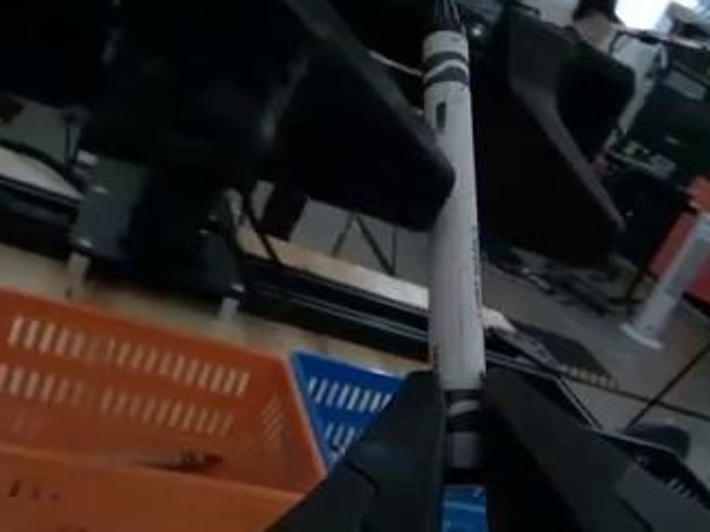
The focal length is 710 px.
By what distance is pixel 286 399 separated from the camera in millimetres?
358

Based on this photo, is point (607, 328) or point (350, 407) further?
point (607, 328)

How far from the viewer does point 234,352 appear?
0.373 meters

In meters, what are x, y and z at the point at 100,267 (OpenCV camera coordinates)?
(-0.173, 0.001, 0.493)

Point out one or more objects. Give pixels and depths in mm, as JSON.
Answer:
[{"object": "grey-silver crayon", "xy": [447, 212], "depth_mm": 113}]

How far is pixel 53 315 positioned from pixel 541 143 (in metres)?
0.263

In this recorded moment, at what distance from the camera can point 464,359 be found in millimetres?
102

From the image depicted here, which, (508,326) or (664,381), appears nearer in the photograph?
(508,326)

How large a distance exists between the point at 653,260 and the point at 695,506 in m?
4.940

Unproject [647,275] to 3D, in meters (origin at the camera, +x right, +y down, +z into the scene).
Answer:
(1.957, 0.067, 4.673)

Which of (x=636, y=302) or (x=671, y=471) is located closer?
(x=671, y=471)

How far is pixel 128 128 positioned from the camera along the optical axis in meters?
0.158

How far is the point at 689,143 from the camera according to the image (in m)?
4.331

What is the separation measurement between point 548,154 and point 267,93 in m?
0.062

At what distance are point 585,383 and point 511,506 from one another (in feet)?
11.260

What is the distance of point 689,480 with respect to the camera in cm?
49.1

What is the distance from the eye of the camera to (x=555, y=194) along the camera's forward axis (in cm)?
15.1

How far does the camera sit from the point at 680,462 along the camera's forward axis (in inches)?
19.81
